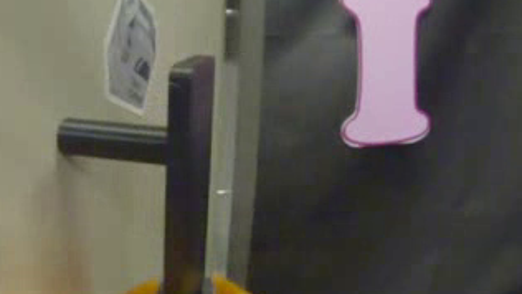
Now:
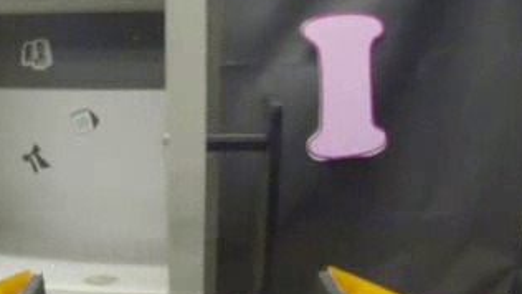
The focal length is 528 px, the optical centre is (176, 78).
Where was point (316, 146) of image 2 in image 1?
[351, 130]
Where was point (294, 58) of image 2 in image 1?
[331, 30]
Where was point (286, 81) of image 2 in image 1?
[322, 56]
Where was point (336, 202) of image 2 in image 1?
[368, 193]
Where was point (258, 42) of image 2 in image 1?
[293, 10]
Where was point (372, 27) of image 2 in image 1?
out of view
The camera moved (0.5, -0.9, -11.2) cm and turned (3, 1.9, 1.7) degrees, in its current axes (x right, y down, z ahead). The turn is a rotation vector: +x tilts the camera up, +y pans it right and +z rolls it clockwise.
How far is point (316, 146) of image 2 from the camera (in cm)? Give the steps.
Same point in image 1: (351, 130)
Lens distortion: too large to triangulate
Depth ≈ 99.3 cm
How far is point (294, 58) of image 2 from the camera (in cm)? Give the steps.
Same point in image 1: (331, 30)
Lens distortion: too large to triangulate
Depth ≈ 100.2 cm
